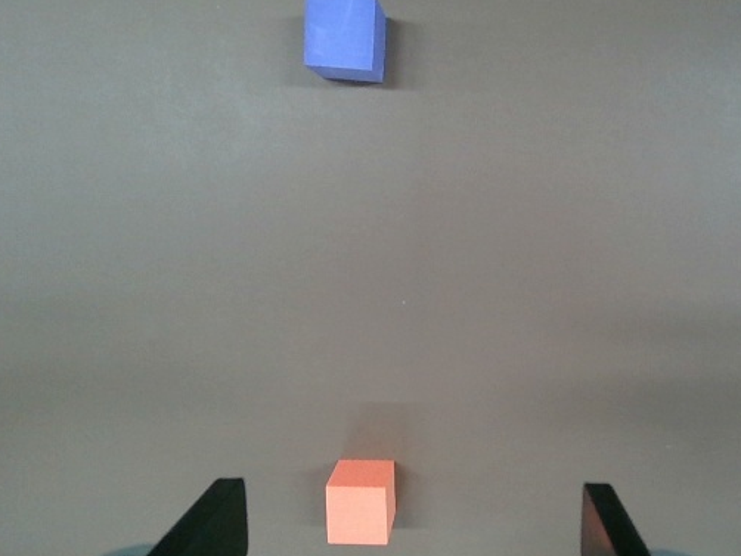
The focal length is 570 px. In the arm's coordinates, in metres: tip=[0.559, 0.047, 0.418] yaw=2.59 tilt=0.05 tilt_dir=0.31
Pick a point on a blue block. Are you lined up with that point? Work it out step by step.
Blue block: at (346, 25)
Going straight down, the gripper lands at: (455, 281)
Error right in the image ≈ -0.088 m
Error up in the image ≈ 0.230 m
Image right, in the arm's axes = (cos(yaw), sin(yaw)) = (cos(2.59), sin(2.59)) = (-0.852, 0.524)
Image up, in the arm's axes = (-sin(yaw), cos(yaw)) = (-0.524, -0.852)
Move = error right * image right + error up * image up = -0.088 * (-0.852, 0.524) + 0.230 * (-0.524, -0.852) = (-0.046, -0.242) m
New position = tip + move = (0.559, 0.047) + (-0.046, -0.242) = (0.513, -0.195) m
Length of the move = sqrt((-0.046)^2 + (-0.242)^2) = 0.246 m
Lined up (within 0.02 m)? 0.246 >= 0.02, so no
